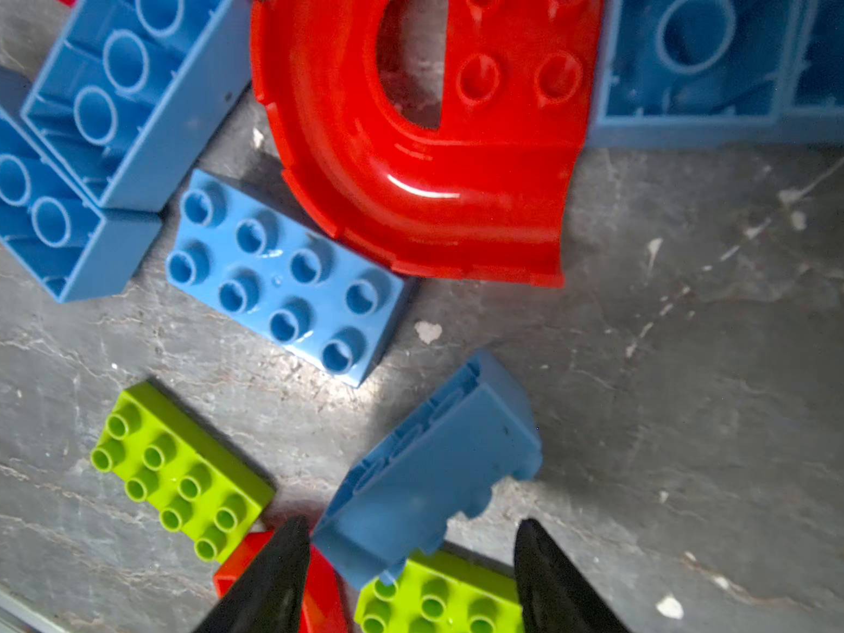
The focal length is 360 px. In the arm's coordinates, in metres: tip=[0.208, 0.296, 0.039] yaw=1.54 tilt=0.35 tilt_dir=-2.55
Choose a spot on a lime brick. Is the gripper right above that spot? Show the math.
Lime brick: pixel (444, 606)
Spot straight below the gripper: (409, 534)
Offset right in the image: about 0.008 m
Offset up in the image: about -0.036 m
Image right, in the arm's axes = (cos(yaw), sin(yaw)) = (cos(1.54), sin(1.54)) = (0.031, 1.000)
Image up, in the arm's axes = (-sin(yaw), cos(yaw)) = (-1.000, 0.031)
Move = offset right * image right + offset up * image up = 0.008 * (0.031, 1.000) + (-0.036) * (-1.000, 0.031) = (0.036, 0.007) m
New position = tip + move = (0.208, 0.296) + (0.036, 0.007) = (0.244, 0.303) m
Distance to move = sqrt(0.036^2 + 0.007^2) = 0.037 m
Lined up (within 0.02 m)? 0.037 >= 0.02, so no
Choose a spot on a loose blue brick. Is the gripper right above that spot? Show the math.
Loose blue brick: pixel (433, 468)
Spot straight below the gripper: (409, 534)
Offset right in the image: about 0.006 m
Offset up in the image: about 0.020 m
Image right, in the arm's axes = (cos(yaw), sin(yaw)) = (cos(1.54), sin(1.54)) = (0.031, 1.000)
Image up, in the arm's axes = (-sin(yaw), cos(yaw)) = (-1.000, 0.031)
Move = offset right * image right + offset up * image up = 0.006 * (0.031, 1.000) + 0.020 * (-1.000, 0.031) = (-0.020, 0.007) m
New position = tip + move = (0.208, 0.296) + (-0.020, 0.007) = (0.188, 0.303) m
Distance to move = sqrt((-0.020)^2 + 0.007^2) = 0.021 m
Lined up (within 0.02 m)? 0.021 >= 0.02, so no
